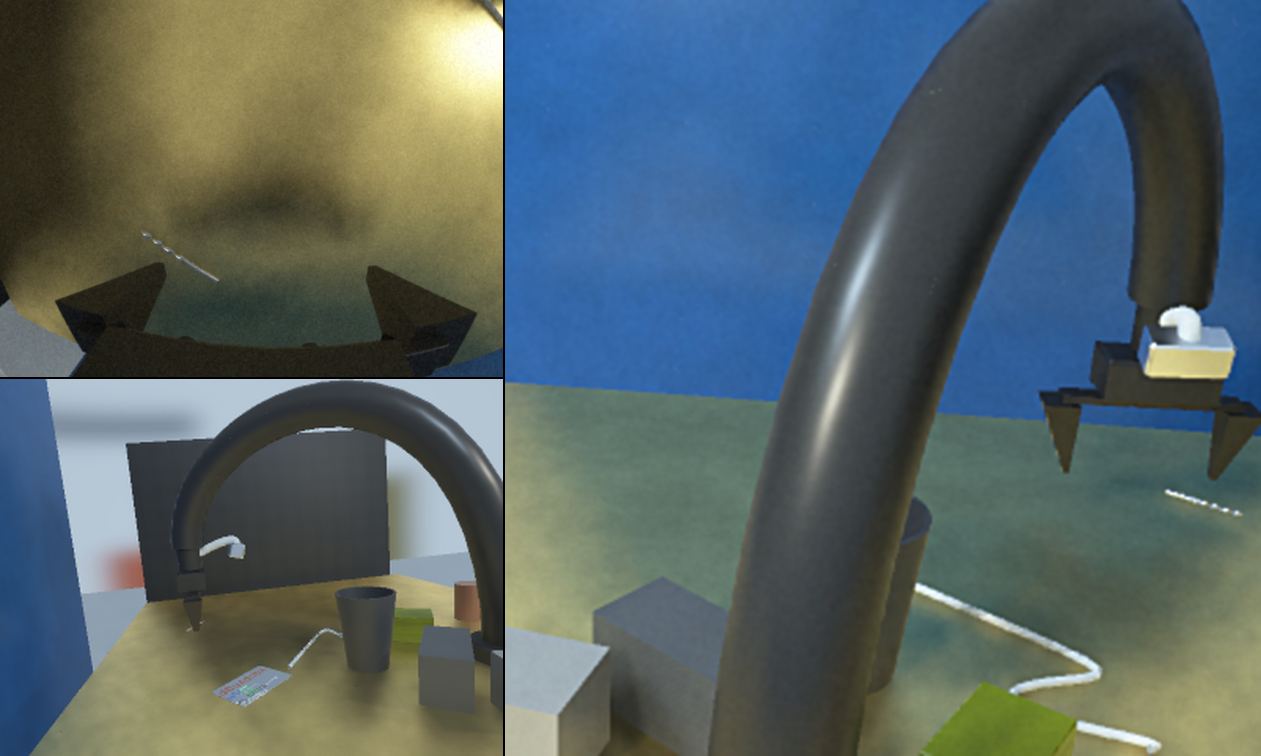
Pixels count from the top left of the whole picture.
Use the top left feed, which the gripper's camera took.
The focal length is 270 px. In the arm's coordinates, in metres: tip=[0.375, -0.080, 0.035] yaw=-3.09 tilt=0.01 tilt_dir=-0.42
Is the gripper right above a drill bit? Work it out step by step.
Drill bit: pixel (182, 258)
Going straight down, the gripper lands at: (266, 251)
Gap right in the picture ≈ -0.052 m
Gap up in the picture ≈ -0.007 m
Picture right, in the arm's axes = (cos(yaw), sin(yaw)) = (cos(-3.09), sin(-3.09)) = (-0.999, -0.052)
Picture up, in the arm's axes = (-sin(yaw), cos(yaw)) = (0.052, -0.999)
Move = gap right · picture right + gap up · picture up = -0.052 · (-0.999, -0.052) + (-0.007) · (0.052, -0.999) = (0.052, 0.010) m
Target = tip + move = (0.375, -0.080) + (0.052, 0.010) = (0.427, -0.070) m
Length of the move = √(0.052² + 0.010²) = 0.053 m
Lined up (within 0.02 m)? 0.053 ≥ 0.02, so no
